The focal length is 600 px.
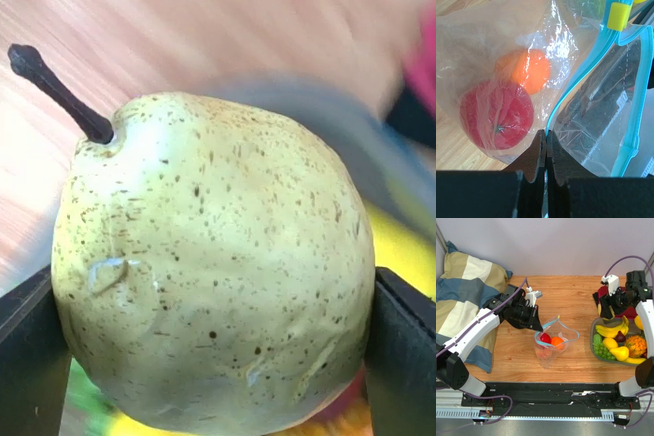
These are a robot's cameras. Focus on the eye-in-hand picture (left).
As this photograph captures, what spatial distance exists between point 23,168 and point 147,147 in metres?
0.272

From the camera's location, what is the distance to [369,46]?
13.90 inches

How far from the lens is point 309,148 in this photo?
5.31 inches

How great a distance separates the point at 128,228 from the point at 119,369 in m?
0.031

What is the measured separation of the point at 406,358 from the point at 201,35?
0.925ft

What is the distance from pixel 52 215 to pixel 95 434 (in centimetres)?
13.6

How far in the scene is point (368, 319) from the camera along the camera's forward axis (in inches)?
5.13

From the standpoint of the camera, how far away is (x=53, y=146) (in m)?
0.368

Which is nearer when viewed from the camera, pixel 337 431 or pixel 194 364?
pixel 194 364

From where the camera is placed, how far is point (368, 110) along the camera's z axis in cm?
36.1

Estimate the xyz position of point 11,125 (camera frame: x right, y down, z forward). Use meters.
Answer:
(-0.126, -0.057, 0.366)

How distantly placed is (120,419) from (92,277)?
203mm

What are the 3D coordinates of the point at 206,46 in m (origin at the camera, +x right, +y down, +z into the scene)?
(-0.007, -0.101, 0.354)

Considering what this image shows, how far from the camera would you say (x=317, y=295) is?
0.123 metres

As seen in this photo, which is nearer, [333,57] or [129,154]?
[129,154]

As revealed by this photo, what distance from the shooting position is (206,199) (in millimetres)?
119

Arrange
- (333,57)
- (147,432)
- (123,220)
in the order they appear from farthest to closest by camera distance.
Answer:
(333,57), (147,432), (123,220)

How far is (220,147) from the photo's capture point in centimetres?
12.4

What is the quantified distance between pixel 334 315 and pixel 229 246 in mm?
28

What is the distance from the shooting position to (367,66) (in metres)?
0.355

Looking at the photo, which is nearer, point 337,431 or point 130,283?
point 130,283

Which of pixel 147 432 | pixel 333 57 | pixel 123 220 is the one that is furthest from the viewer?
pixel 333 57

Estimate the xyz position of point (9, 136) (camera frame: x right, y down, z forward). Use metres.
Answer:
(-0.128, -0.050, 0.367)
